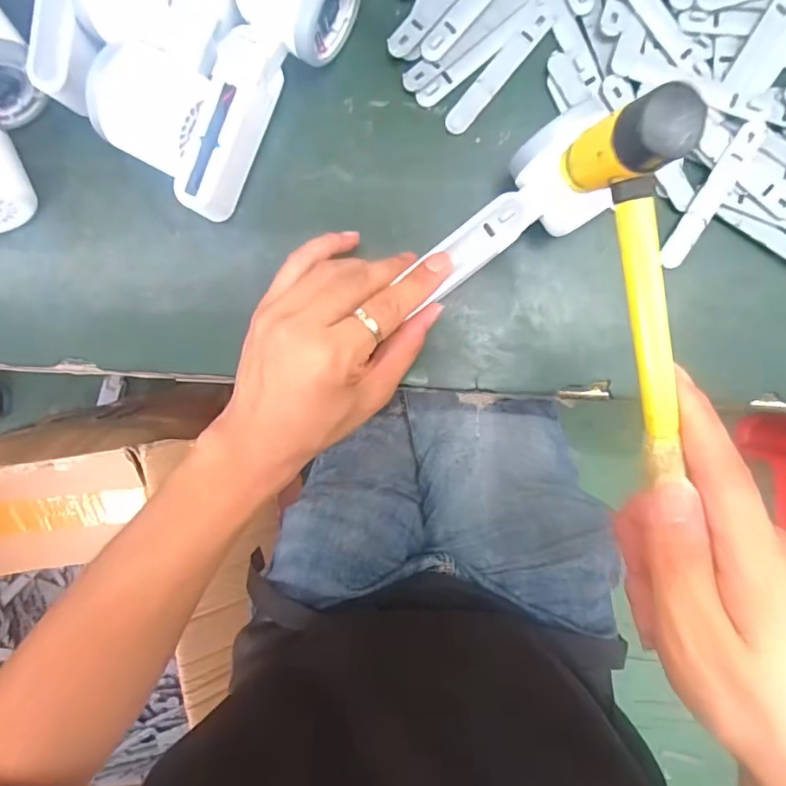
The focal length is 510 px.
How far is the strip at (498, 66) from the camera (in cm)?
32.2
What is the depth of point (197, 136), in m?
0.284
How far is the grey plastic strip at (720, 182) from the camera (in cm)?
31.8
